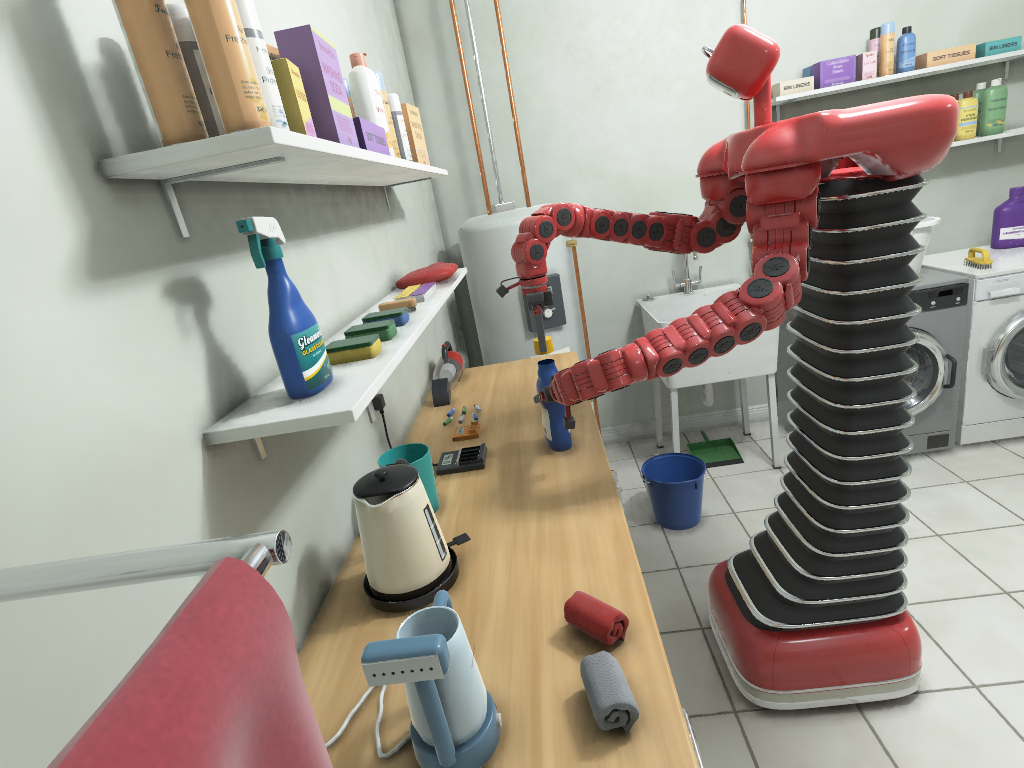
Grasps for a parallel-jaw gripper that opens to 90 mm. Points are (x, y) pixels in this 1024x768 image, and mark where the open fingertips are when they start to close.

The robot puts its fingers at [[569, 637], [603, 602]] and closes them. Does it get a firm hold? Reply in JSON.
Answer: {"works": true}

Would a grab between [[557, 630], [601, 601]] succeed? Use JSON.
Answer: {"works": true}

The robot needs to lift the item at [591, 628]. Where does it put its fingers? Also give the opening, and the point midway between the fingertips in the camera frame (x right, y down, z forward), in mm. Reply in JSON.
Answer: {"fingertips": [[601, 648], [632, 619]], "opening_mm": 73, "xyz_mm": [155, 368, 826]}

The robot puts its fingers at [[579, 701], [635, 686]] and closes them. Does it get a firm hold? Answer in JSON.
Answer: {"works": true}

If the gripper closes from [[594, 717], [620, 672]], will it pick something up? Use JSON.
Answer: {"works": false, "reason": "too_narrow"}

